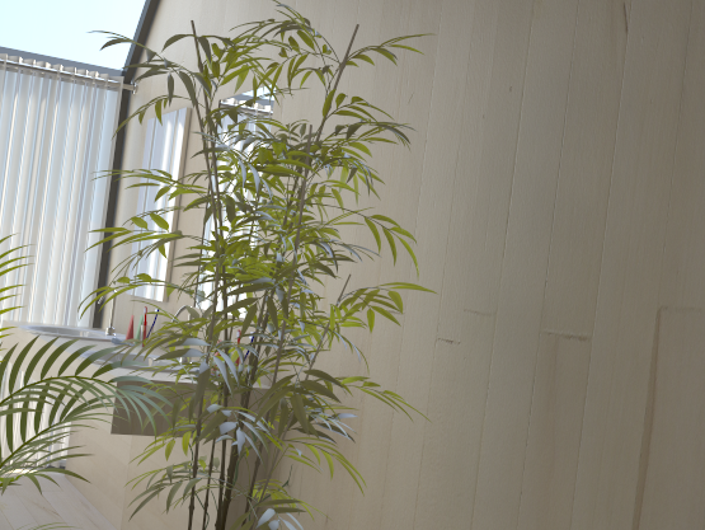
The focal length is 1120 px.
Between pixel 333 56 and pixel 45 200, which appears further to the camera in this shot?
pixel 45 200

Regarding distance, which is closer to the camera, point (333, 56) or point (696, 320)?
point (696, 320)

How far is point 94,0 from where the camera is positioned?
15.7 meters

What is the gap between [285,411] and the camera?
7.92 feet

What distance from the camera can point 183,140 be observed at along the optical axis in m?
5.02

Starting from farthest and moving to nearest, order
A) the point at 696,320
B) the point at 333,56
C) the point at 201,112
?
1. the point at 201,112
2. the point at 333,56
3. the point at 696,320

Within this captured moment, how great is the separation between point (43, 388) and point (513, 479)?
1009mm

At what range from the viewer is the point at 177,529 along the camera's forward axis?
4.08 m

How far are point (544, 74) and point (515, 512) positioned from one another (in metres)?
0.98

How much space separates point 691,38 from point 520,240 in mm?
629

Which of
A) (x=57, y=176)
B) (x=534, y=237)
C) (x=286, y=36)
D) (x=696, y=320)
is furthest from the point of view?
(x=57, y=176)

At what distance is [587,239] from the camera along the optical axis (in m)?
2.31

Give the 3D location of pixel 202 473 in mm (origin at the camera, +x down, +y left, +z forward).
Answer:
(456, 327, 2470)

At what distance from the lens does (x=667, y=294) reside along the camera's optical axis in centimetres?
207

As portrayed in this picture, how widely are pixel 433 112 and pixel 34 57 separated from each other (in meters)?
3.55

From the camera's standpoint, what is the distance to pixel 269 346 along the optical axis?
8.04 feet

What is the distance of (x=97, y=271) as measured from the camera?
595 cm

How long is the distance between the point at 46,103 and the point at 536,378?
13.5ft

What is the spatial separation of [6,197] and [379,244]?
152 inches

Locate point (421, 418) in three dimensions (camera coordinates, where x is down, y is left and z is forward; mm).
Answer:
(390, -174, 2845)

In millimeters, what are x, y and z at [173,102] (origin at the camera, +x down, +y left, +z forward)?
(-764, 840, 5314)

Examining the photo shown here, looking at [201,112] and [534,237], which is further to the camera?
[201,112]

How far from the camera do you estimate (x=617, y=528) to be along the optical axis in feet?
6.94
